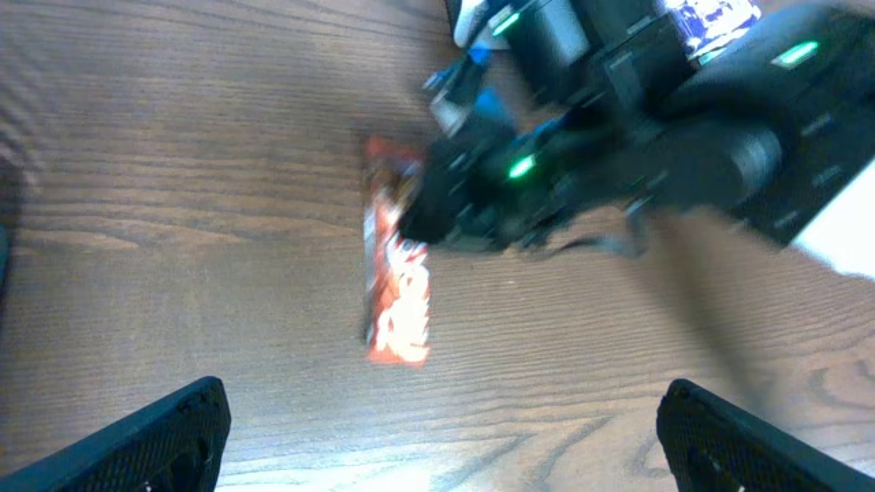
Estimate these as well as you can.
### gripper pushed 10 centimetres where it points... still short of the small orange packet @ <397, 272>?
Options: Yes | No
Yes

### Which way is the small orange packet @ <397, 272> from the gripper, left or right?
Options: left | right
left

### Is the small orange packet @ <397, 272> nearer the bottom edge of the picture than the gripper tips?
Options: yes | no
no

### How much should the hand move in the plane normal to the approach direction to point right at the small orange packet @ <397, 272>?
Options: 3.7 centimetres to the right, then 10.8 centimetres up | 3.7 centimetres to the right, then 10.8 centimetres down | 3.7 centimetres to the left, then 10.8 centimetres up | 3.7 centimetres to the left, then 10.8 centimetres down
3.7 centimetres to the left, then 10.8 centimetres down

